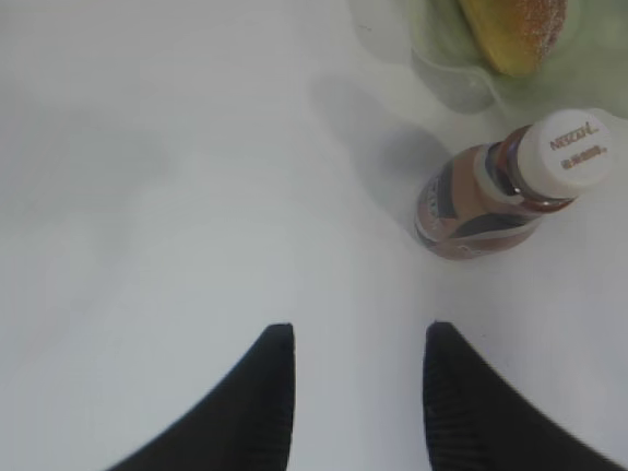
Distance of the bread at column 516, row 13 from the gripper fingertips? roughly 275 millimeters
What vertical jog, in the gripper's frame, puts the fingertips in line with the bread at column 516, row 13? 72 millimeters up
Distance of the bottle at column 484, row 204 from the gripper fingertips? roughly 151 millimeters
